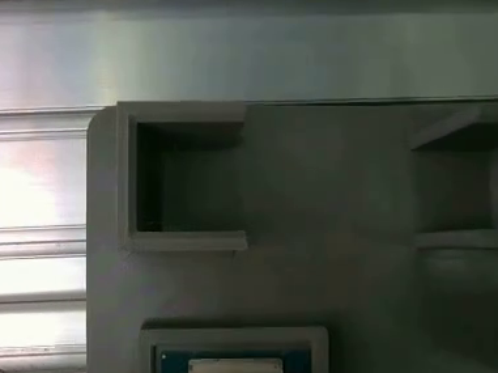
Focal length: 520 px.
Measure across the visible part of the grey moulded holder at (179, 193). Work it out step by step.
Actual size ≈ 3.8 cm
Opposite edges: (181, 103), (183, 251)
Apparent size = √((183 − 181)² + (251 − 103)²) = 148 px
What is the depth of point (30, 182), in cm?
17.4
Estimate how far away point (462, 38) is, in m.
0.181
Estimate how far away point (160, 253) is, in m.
0.169
